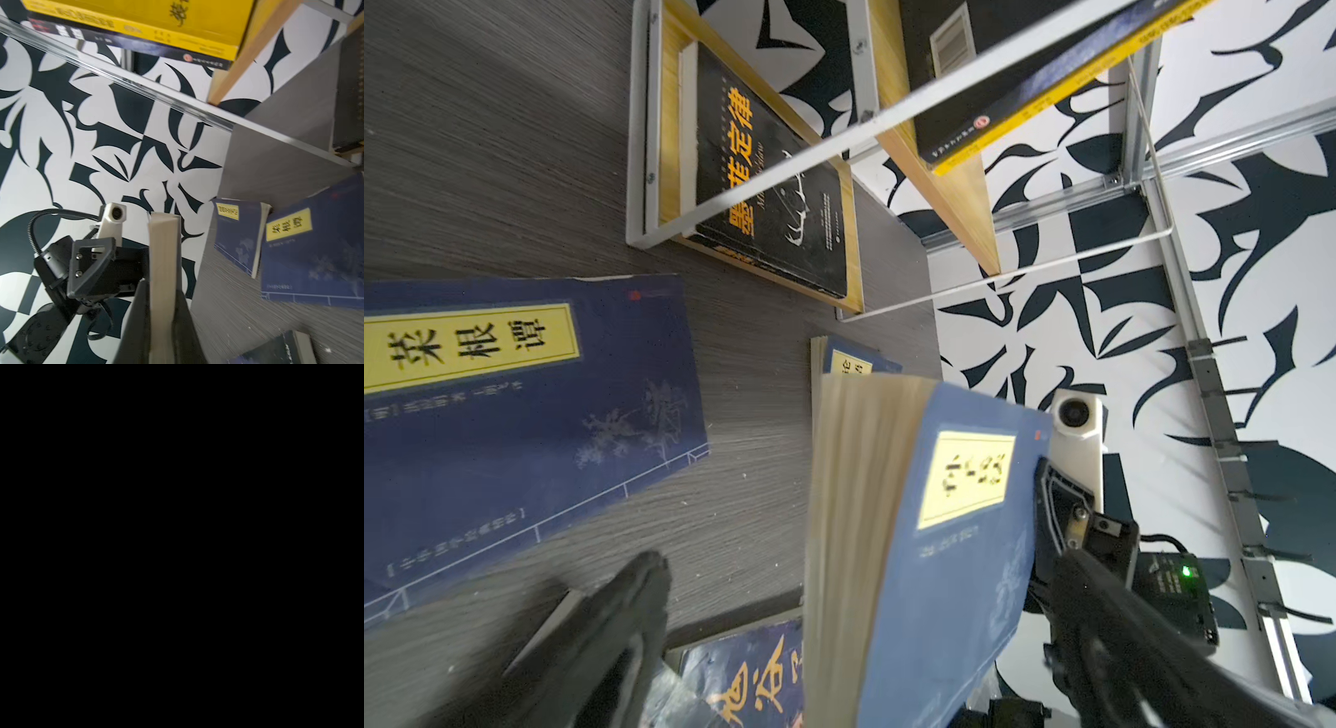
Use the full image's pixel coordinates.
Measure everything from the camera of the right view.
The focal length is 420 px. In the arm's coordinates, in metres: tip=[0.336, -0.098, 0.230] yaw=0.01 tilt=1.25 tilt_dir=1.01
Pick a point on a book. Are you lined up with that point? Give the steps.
Book: pixel (949, 562)
Going straight down, the gripper lands at: (462, 574)
Gap right in the picture ≈ 0.069 m
Gap up in the picture ≈ 0.002 m
Picture right, in the arm's axes = (cos(yaw), sin(yaw)) = (cos(0.01), sin(0.01)) = (1.000, 0.010)
Picture up, in the arm's axes = (-sin(yaw), cos(yaw)) = (-0.010, 1.000)
Move = gap right × picture right + gap up × picture up = 0.069 × (1.000, 0.010) + 0.002 × (-0.010, 1.000) = (0.069, 0.003) m
Goal = tip + move = (0.336, -0.098) + (0.069, 0.003) = (0.405, -0.095) m
Distance to move = √(0.069² + 0.003²) = 0.069 m
Lined up (within 0.02 m)? 0.069 ≥ 0.02, so no
